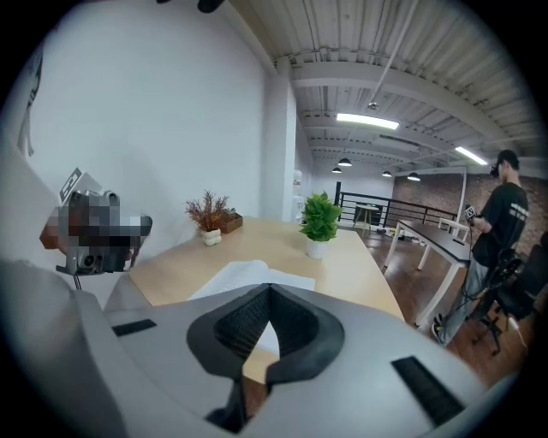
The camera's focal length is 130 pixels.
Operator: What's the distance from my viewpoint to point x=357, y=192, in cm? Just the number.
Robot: 462.5
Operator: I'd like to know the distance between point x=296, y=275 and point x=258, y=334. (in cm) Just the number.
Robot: 40.2
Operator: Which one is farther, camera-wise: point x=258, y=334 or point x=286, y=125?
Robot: point x=286, y=125
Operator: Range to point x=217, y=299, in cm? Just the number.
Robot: 7.5
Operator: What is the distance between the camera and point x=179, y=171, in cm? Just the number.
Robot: 58.7
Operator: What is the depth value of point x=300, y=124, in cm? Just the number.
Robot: 312.5
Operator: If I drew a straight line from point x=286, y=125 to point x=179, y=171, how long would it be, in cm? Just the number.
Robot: 134.6
